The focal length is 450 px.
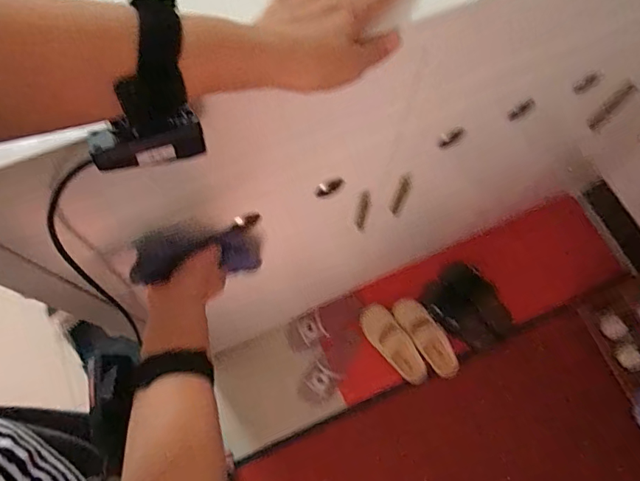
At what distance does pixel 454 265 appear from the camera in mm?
1267

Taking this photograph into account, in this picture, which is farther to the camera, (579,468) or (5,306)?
(579,468)

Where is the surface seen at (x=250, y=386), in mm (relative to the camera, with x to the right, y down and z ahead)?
(-172, 359, 1119)

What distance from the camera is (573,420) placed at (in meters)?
1.260

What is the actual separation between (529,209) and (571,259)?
6.78 inches

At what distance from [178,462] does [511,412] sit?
1270 millimetres

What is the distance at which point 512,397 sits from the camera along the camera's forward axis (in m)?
1.333

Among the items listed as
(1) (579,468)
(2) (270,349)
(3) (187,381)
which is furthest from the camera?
(1) (579,468)

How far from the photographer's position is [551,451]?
127.9 centimetres

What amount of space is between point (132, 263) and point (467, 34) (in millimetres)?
380

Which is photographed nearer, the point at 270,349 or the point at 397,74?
the point at 397,74

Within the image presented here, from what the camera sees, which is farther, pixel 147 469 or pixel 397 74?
pixel 397 74

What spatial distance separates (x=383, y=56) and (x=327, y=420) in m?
1.001

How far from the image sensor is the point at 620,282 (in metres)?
1.110

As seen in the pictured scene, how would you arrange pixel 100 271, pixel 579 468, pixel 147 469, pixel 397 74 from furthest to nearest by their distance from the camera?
pixel 579 468
pixel 100 271
pixel 397 74
pixel 147 469

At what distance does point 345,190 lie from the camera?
1.831ft

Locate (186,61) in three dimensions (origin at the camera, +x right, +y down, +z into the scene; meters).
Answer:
(-0.072, -0.096, 0.244)

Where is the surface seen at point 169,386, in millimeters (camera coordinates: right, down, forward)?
(-118, 114, 354)

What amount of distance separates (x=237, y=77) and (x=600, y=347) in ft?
4.095

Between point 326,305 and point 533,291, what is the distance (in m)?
0.592

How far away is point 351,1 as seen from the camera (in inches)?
11.88

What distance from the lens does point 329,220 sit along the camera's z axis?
0.624 metres

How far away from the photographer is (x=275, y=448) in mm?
1096
